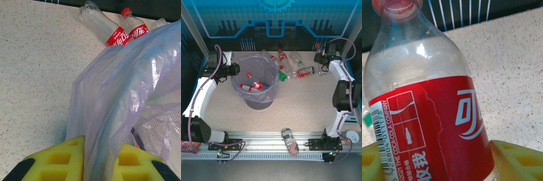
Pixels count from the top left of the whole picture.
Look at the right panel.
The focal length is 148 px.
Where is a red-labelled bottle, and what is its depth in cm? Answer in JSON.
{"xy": [433, 120], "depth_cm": 6.1}
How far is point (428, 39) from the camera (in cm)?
7.5
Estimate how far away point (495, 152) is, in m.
0.079
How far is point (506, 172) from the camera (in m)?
0.067
